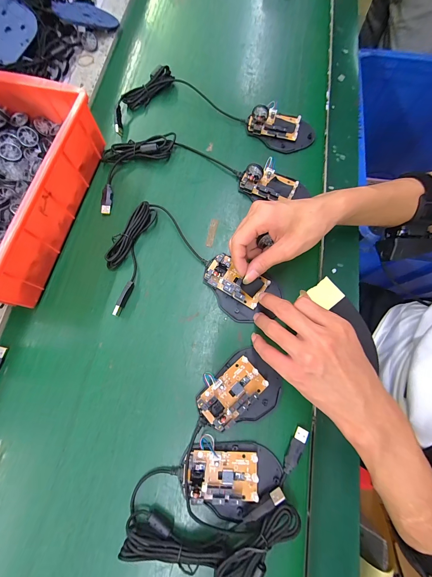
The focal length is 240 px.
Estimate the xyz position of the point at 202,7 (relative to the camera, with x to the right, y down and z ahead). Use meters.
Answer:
(-0.026, -0.549, 0.477)

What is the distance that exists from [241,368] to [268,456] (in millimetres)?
100

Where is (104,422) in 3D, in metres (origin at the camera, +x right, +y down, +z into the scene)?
(-0.133, 0.158, 0.289)

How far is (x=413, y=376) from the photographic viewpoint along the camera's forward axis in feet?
1.073

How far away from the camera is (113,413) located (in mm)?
292

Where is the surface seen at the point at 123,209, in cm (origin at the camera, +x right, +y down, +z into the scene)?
(-13.6, -11.6, 35.9)

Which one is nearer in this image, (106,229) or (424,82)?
(106,229)

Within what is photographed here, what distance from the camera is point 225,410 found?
282 mm

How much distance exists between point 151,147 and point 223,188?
126mm

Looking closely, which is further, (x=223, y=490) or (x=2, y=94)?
(x=2, y=94)

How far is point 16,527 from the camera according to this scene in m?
0.261

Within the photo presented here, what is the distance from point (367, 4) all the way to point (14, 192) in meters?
0.872

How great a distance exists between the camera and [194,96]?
0.408 m

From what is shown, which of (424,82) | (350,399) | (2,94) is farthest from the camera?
(424,82)

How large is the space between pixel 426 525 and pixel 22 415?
1.380 feet

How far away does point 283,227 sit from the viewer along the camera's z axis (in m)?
0.263

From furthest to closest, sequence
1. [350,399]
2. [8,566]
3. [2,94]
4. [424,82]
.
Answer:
[424,82], [2,94], [8,566], [350,399]

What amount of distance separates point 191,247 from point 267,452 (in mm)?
266

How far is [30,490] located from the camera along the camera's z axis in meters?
0.268

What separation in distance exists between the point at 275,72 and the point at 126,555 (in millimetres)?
698

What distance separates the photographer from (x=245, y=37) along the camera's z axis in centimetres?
45.2

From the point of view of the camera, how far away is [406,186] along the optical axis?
282 mm

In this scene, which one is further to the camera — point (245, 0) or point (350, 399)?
point (245, 0)
